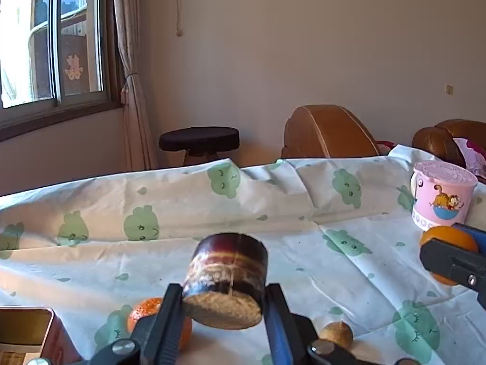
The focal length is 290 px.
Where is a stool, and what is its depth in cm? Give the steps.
Pixel: (203, 142)
Opposite edges: (167, 150), (238, 137)
Apparent size = sqrt((238 - 167)**2 + (150 - 137)**2) = 72 px
Physical size ~ 51.3 cm
Distance from the camera = focal length * physical size / apparent size = 290 * 51.3 / 72 = 206.6 cm
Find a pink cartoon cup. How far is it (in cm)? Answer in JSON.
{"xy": [441, 187], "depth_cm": 29.4}
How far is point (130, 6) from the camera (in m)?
1.73
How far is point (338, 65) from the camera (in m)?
2.06
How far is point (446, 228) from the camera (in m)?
0.13
